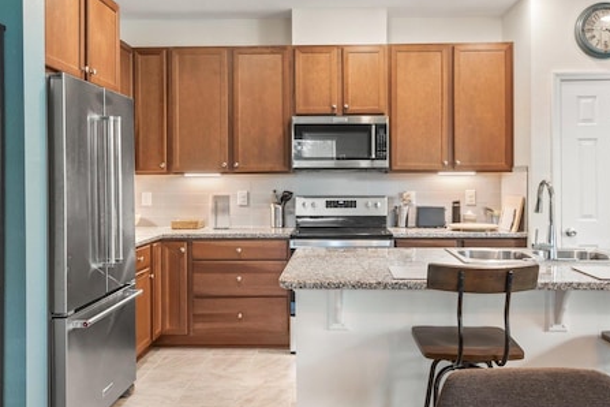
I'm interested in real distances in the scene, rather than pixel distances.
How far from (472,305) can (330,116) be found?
92.1 inches

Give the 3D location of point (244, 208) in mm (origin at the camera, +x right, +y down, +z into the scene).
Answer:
(-513, 38, 4866)

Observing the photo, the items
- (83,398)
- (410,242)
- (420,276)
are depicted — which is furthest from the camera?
(410,242)

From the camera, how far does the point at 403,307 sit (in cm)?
244

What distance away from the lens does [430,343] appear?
2.18m

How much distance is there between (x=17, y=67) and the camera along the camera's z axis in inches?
92.7

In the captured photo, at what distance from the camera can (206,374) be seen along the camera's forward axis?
12.4ft

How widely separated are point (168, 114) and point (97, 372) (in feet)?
7.43

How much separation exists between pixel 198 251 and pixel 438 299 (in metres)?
2.31

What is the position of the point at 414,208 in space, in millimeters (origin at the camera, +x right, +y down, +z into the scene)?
(913, 38, 4686)

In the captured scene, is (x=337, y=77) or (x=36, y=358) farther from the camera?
(x=337, y=77)

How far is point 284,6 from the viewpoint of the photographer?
14.6ft

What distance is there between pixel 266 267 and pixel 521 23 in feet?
8.77

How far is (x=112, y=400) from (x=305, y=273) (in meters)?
1.49

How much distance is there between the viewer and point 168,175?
485 cm

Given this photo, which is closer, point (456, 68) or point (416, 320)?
point (416, 320)

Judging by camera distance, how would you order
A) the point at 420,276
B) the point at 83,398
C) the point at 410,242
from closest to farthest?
the point at 420,276 < the point at 83,398 < the point at 410,242

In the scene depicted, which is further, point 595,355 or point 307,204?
point 307,204

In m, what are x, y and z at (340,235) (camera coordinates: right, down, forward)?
(0.27, 0.24, 4.26)

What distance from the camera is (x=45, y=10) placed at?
2.55 metres

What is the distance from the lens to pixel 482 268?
2032 mm

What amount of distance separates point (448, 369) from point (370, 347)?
15.0 inches

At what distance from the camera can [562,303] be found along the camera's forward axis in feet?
7.74
